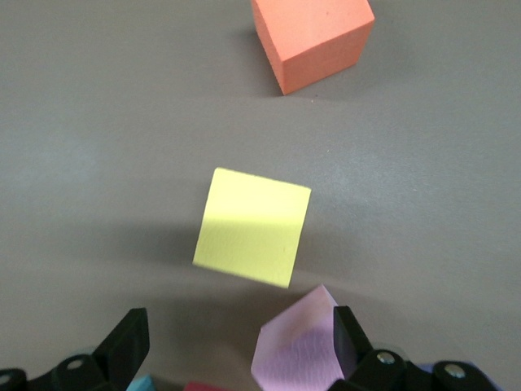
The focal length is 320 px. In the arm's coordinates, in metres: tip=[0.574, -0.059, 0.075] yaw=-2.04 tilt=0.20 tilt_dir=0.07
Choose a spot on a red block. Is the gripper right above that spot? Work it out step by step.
Red block: at (312, 38)
Where the gripper would land: (258, 279)
Offset right in the picture ≈ 0.042 m
Offset up in the picture ≈ 0.159 m
Picture right, in the arm's axes = (cos(yaw), sin(yaw)) = (cos(-2.04), sin(-2.04)) = (-0.452, -0.892)
Picture up, in the arm's axes = (-sin(yaw), cos(yaw)) = (0.892, -0.452)
Move = offset right × picture right + offset up × picture up = 0.042 × (-0.452, -0.892) + 0.159 × (0.892, -0.452) = (0.123, -0.109) m
Goal = tip + move = (0.574, -0.059) + (0.123, -0.109) = (0.697, -0.168) m
Length of the move = √(0.123² + (-0.109)²) = 0.164 m
Lined up (within 0.02 m)? 0.164 ≥ 0.02, so no
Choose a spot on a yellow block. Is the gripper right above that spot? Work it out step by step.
Yellow block: at (254, 216)
Where the gripper would land: (258, 279)
Offset right in the picture ≈ 0.005 m
Offset up in the picture ≈ 0.050 m
Picture right, in the arm's axes = (cos(yaw), sin(yaw)) = (cos(-2.04), sin(-2.04)) = (-0.452, -0.892)
Picture up, in the arm's axes = (-sin(yaw), cos(yaw)) = (0.892, -0.452)
Move = offset right × picture right + offset up × picture up = 0.005 × (-0.452, -0.892) + 0.050 × (0.892, -0.452) = (0.042, -0.027) m
Goal = tip + move = (0.574, -0.059) + (0.042, -0.027) = (0.616, -0.086) m
Length of the move = √(0.042² + (-0.027)²) = 0.050 m
Lined up (within 0.02 m)? 0.050 ≥ 0.02, so no
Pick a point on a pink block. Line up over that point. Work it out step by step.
Pink block: at (294, 358)
Where the gripper would land: (258, 279)
Offset right in the picture ≈ 0.027 m
Offset up in the picture ≈ -0.031 m
Picture right, in the arm's axes = (cos(yaw), sin(yaw)) = (cos(-2.04), sin(-2.04)) = (-0.452, -0.892)
Picture up, in the arm's axes = (-sin(yaw), cos(yaw)) = (0.892, -0.452)
Move = offset right × picture right + offset up × picture up = 0.027 × (-0.452, -0.892) + (-0.031) × (0.892, -0.452) = (-0.040, -0.010) m
Goal = tip + move = (0.574, -0.059) + (-0.040, -0.010) = (0.534, -0.069) m
Length of the move = √((-0.040)² + (-0.010)²) = 0.041 m
Lined up before moving (within 0.02 m)? 0.041 ≥ 0.02, so no
